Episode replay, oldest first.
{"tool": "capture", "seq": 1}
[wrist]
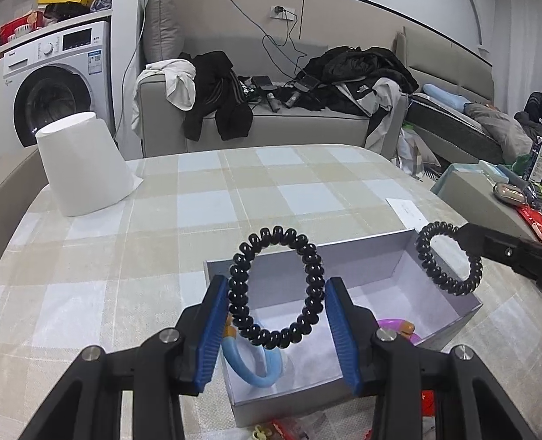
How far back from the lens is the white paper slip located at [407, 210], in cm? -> 36.7 cm
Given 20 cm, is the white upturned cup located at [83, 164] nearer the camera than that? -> no
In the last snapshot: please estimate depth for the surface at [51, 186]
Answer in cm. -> 26.6 cm
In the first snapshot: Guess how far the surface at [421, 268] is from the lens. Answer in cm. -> 21.1 cm
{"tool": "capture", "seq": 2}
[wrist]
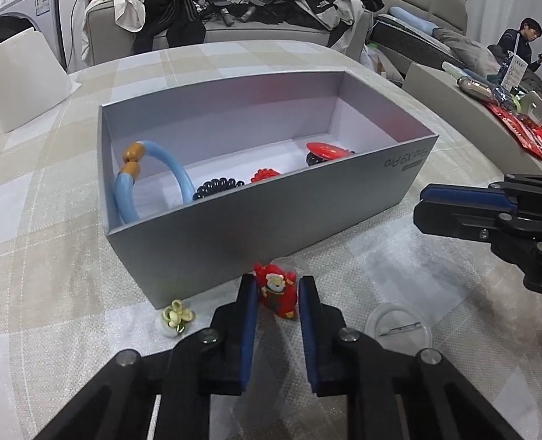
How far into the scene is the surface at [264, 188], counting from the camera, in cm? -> 9.4 cm
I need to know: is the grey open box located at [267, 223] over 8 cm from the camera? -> yes
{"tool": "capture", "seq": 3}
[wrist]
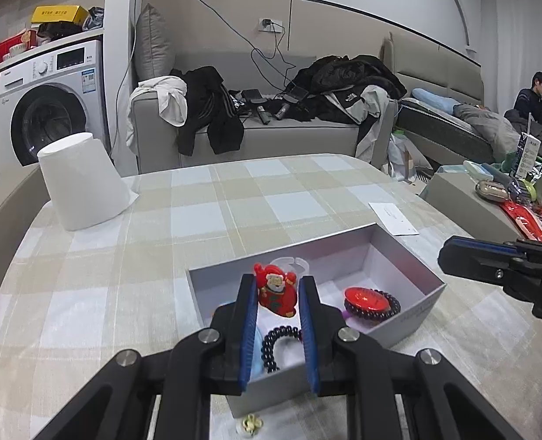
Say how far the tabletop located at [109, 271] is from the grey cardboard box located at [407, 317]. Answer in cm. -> 29.3 cm
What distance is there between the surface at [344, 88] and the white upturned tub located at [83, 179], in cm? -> 136.8 cm
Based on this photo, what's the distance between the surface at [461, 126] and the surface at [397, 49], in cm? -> 88.4 cm
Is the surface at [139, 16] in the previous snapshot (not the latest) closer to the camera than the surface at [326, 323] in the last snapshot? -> no
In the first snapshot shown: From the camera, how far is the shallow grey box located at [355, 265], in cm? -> 21.9 cm
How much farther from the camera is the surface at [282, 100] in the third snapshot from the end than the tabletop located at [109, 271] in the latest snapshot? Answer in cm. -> 95.8 cm
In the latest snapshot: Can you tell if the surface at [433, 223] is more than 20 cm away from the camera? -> yes
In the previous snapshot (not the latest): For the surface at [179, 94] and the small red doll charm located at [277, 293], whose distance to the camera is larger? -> the surface at [179, 94]
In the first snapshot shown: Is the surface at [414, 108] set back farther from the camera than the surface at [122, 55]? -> yes
